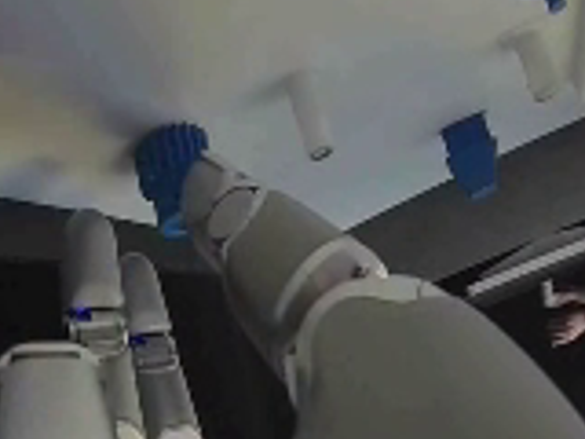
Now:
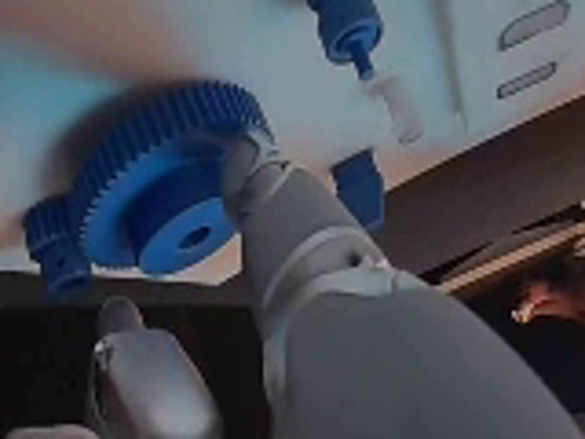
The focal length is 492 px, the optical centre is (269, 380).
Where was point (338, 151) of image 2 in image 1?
[454, 111]
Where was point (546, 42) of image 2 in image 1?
out of view
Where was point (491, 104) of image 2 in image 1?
out of view
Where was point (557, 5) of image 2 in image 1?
out of view
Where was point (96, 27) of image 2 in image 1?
out of view
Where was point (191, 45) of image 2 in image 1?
out of view
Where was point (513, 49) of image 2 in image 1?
out of view
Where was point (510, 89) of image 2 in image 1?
out of view
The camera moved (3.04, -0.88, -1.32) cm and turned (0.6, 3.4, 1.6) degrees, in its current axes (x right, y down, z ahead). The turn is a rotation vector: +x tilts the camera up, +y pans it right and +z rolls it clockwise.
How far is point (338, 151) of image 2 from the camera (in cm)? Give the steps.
Match in image 1: (454, 111)
Lens distortion: too large to triangulate
Depth: about 18.3 cm
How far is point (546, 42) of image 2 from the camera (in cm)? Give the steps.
Match in image 1: out of view, so can't triangulate
Depth: about 12.7 cm
